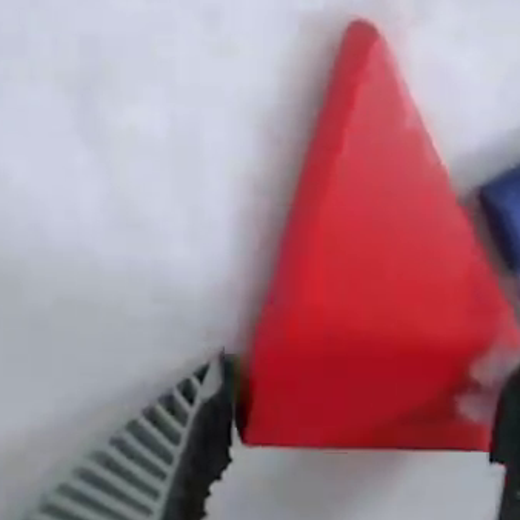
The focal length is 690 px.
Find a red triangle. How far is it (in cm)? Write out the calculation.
Location: (385, 305)
Opposite edges: (286, 226), (499, 288)
Apparent span = √((499 - 286)² + (288 - 226)²) = 222 px
Real span ≈ 3.7 cm
Distance = focal length × real span / apparent span = 690 × 3.7 / 222 = 11.5 cm
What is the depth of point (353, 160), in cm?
9.9
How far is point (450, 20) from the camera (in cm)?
10.0
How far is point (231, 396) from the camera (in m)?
0.119
